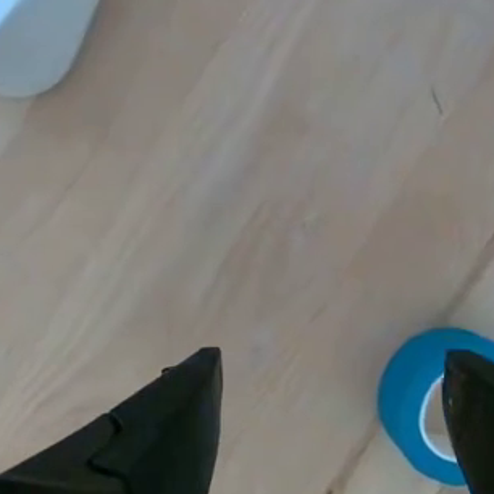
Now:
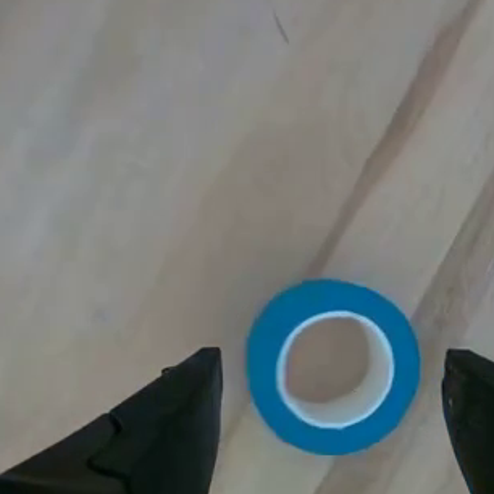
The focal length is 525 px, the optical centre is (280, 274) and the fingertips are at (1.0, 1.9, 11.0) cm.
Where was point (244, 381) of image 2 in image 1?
[373, 410]
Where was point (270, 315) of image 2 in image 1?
[402, 356]
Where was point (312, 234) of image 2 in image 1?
[444, 288]
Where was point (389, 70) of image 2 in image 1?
out of view
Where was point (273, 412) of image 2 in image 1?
[409, 445]
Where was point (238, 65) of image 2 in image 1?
[395, 134]
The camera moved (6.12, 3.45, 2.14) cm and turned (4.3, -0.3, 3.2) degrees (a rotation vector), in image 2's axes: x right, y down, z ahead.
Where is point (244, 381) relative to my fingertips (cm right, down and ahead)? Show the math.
Match in image 1: (373, 410)
Lens distortion: small
With the camera's turn undone = (373, 410) rotated by (-4.3, 0.3, -3.2) degrees = (387, 447)
Disparity in x = 387 − 244 = 143 px
Pixels from centre = 387 − 280 = 107 px
Depth = (focal length × move right − pixels from centre × move ahead) ÷ disparity = (525 × 6.12 − 107 × 2.14) ÷ 143 = (3213 − 228.98) ÷ 143 = 2984.02 ÷ 143 = 20.9 cm
Right of the camera = (x − centre x) × depth ÷ focal length = (244 − 280) × 20.9 ÷ 525 = -1.4 cm
Down from the camera = (y − centre y) × depth ÷ focal length = (381 − 274) × 20.9 ÷ 525 = 4.3 cm
Offset = (right, down, depth) − fingertips = (-1.4, 4.3, 20.9) − (1.0, 1.9, 11.0) = (-2.4, 2.4, 9.9) cm
Would closing now pinch that exact spot? no
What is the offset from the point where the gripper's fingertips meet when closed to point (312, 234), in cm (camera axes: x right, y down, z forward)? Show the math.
Match in image 1: (444, 288)
Lens distortion: small
With the camera's turn undone = (444, 288) rotated by (-4.3, 0.3, -3.2) degrees = (449, 318)
Disparity in x = 449 − 312 = 137 px
Pixels from centre = 449 − 280 = 169 px
Depth = (focal length × move right − pixels from centre × move ahead) ÷ disparity = (525 × 6.12 − 169 × 2.14) ÷ 137 = (3213 − 361.66) ÷ 137 = 2851.34 ÷ 137 = 20.8 cm
Right of the camera = (x − centre x) × depth ÷ focal length = (312 − 280) × 20.8 ÷ 525 = 1.3 cm
Down from the camera = (y − centre y) × depth ÷ focal length = (234 − 274) × 20.8 ÷ 525 = -1.6 cm
Offset = (right, down, depth) − fingertips = (1.3, -1.6, 20.8) − (1.0, 1.9, 11.0) = (0.3, -3.5, 9.8) cm
Would closing now pinch that exact spot? no
